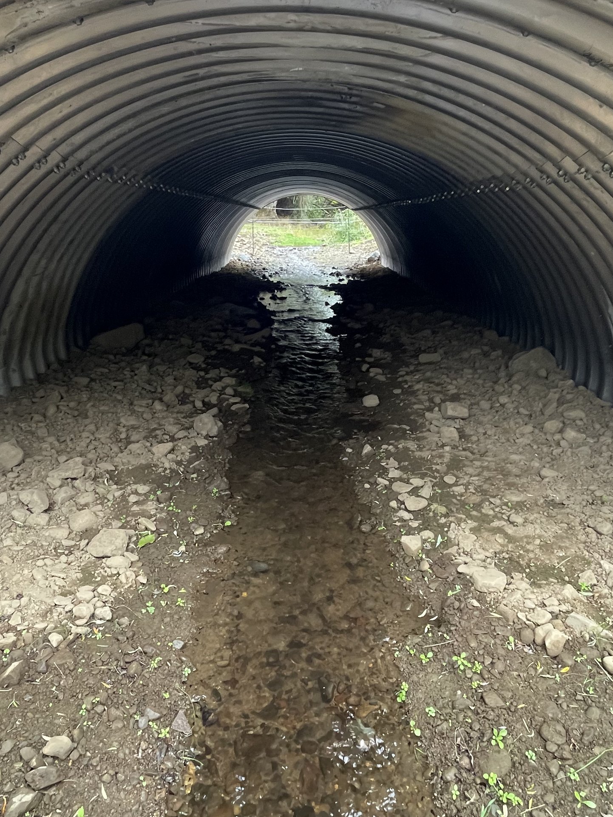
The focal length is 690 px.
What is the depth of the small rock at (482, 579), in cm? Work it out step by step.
Endpoints: (456, 570), (507, 580)
True size ≈ 30.7 cm
Size in the image = √((507 − 456)² + (580 − 570)²) = 52 px
Distance from the camera = focal length × true size ÷ size in the image = 690 × 30.7 ÷ 52 = 407.4 cm
